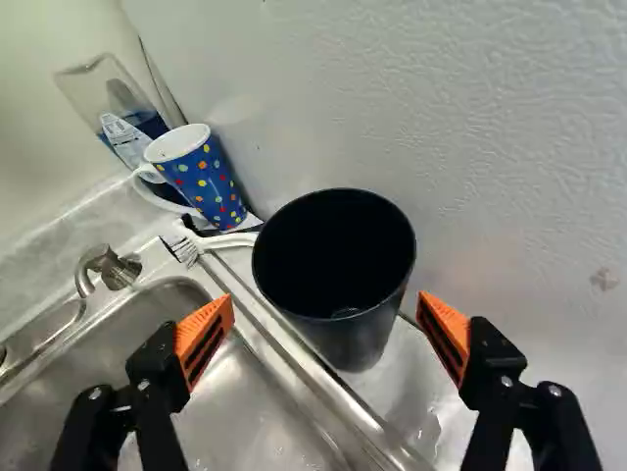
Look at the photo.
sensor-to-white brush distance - 0.346 metres
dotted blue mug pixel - (208, 187)
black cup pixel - (343, 339)
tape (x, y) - no tape in this image
